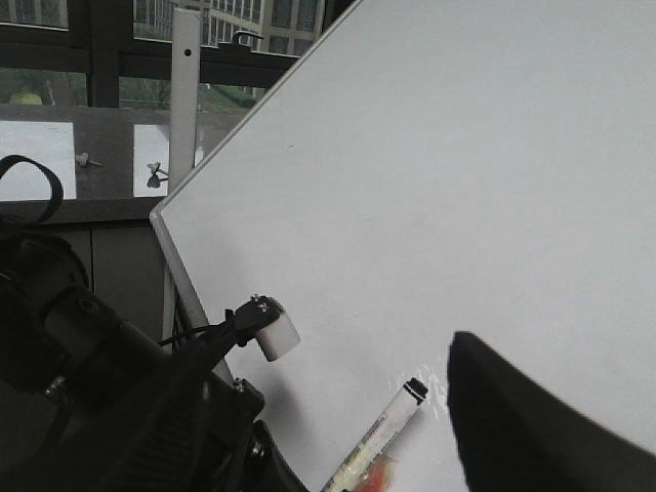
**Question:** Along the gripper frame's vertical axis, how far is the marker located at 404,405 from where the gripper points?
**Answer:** 152 mm down

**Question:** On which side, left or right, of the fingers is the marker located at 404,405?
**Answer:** right

